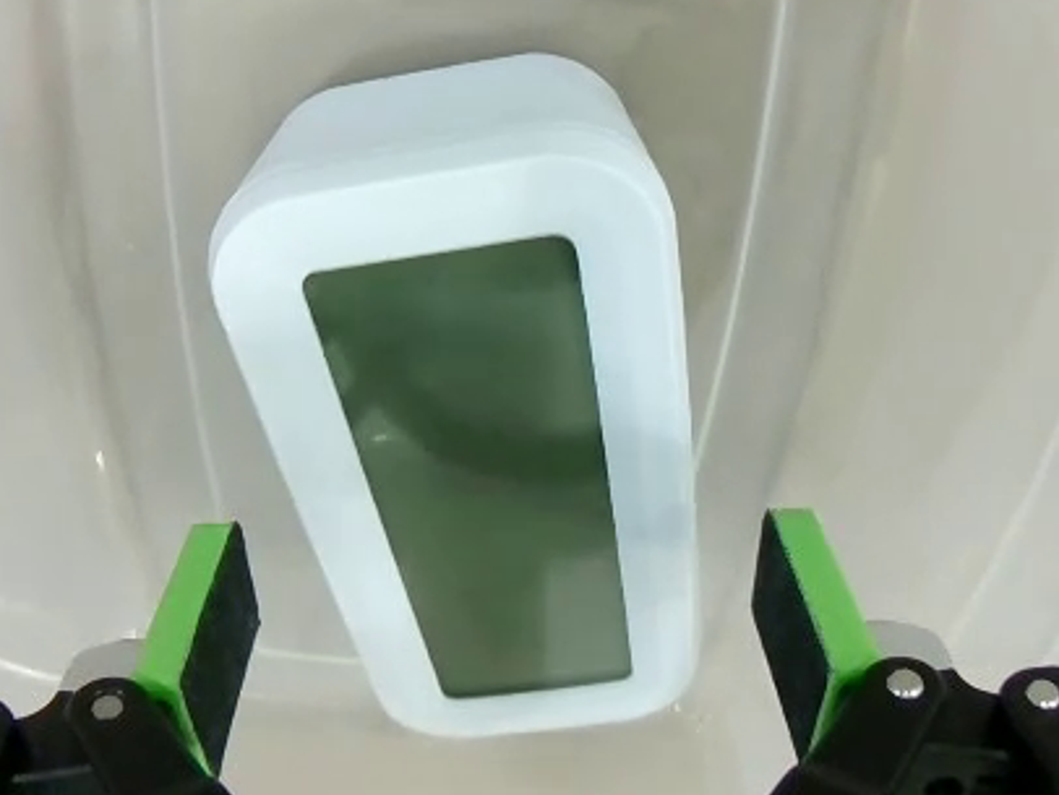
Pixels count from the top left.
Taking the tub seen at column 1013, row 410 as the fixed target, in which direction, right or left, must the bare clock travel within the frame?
Right

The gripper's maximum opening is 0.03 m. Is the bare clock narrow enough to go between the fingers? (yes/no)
No

